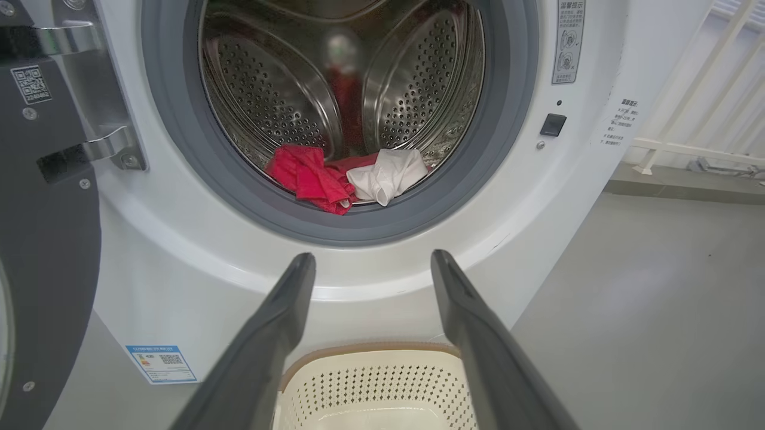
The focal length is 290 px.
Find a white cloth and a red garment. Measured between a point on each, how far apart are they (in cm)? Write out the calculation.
White cloth: at (381, 180), depth ≈ 40.2 cm
Red garment: at (317, 181), depth ≈ 38.6 cm
Gap across the image ≈ 8.3 cm
Depth gap = 40.2 − 38.6 = 1.6 cm
Total distance = √(gap across the image² + depth gap²) = √(8.3² + 1.6²) = 8.5 cm
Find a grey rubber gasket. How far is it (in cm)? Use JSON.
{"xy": [375, 224], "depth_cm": 35.9}
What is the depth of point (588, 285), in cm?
78.0
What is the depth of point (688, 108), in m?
1.133
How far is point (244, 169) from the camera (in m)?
0.329
